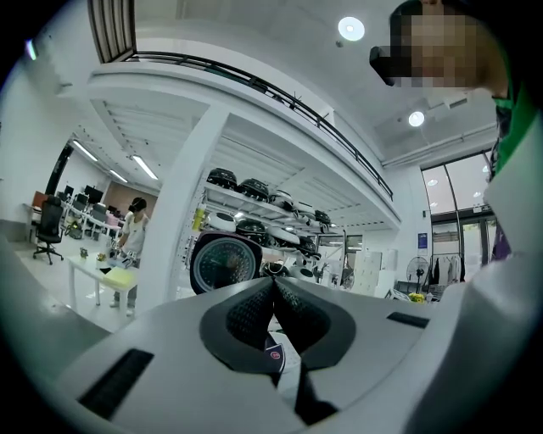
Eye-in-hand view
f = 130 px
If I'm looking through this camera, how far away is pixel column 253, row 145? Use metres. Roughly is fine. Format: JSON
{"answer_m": 1.9}
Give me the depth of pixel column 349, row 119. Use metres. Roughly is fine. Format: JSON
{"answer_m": 2.9}
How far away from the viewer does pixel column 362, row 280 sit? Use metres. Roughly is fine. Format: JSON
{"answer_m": 3.5}
